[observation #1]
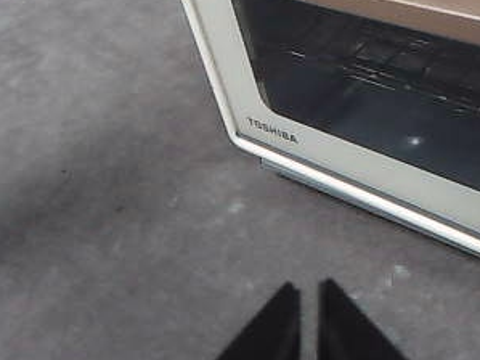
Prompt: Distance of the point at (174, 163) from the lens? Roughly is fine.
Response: 53 cm

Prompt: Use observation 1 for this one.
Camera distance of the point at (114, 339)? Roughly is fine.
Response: 43 cm

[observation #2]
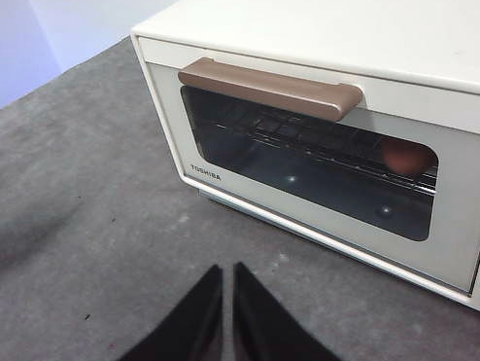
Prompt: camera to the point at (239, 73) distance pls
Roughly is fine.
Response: 31 cm

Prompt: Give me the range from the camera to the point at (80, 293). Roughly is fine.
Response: 42 cm

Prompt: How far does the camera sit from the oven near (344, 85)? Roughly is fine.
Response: 27 cm

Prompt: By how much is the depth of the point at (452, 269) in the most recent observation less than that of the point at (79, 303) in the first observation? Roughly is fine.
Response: 14 cm

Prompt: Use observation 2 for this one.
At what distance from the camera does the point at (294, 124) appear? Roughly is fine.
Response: 48 cm

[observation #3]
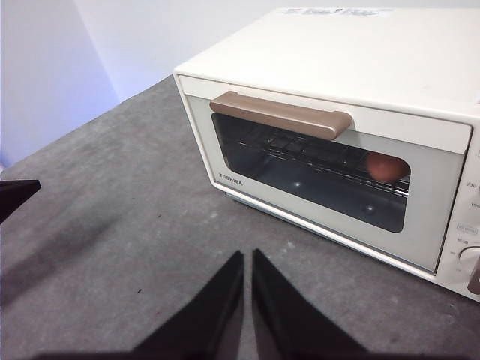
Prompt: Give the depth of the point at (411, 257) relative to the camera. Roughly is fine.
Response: 32 cm

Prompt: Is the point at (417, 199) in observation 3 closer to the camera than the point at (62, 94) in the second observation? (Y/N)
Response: Y

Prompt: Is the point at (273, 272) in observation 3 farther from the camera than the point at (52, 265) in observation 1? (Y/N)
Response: N

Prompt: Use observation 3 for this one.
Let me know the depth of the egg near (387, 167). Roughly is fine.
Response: 29 cm

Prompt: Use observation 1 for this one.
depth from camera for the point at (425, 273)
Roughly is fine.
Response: 40 cm

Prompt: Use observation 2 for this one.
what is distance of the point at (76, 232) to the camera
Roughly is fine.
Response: 49 cm

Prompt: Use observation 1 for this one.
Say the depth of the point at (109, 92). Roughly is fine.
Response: 62 cm

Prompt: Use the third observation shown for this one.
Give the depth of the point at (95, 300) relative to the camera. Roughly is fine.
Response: 40 cm

